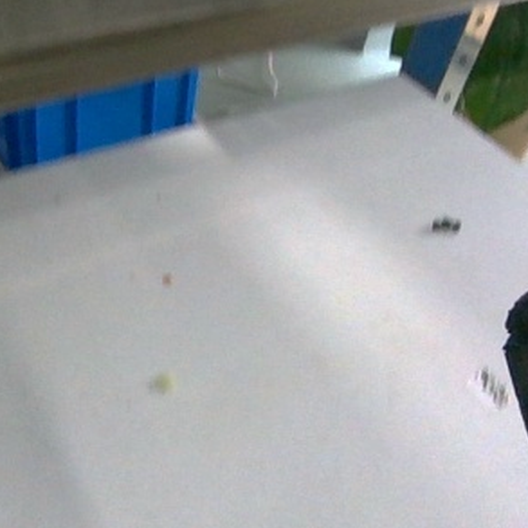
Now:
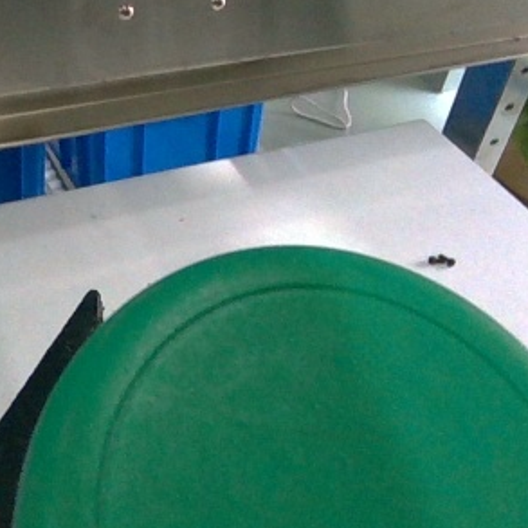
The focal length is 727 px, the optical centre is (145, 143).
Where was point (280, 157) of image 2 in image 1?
[255, 121]
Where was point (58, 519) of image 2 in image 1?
moved
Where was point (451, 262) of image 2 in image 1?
[455, 227]
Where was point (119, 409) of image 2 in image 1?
moved
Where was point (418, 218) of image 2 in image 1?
[413, 181]
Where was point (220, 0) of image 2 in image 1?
out of view
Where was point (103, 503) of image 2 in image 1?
out of view
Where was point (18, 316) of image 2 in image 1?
out of view
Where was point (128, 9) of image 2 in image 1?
out of view
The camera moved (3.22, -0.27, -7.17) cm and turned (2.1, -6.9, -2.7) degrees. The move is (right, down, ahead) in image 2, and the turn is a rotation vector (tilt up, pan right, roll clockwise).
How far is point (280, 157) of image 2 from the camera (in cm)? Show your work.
Match in image 1: (255, 121)
Lens distortion: small
Without the rotation = (255, 121) rotated by (-2.1, 6.9, 2.7) degrees = (347, 155)
Disparity in x = 347 - 280 = 67 px
Pixels from centre = 347 - 145 = 202 px
Depth = (focal length * move right - pixels from centre * move ahead) / disparity = (727 * 3.22 - 202 * (-7.17)) / 67 = (2340.94 - (-1448.34)) / 67 = 3789.28 / 67 = 56.6 cm
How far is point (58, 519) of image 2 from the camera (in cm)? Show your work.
Match in image 1: it moved, so can't triangulate
Depth by eye ~ 7.2 cm
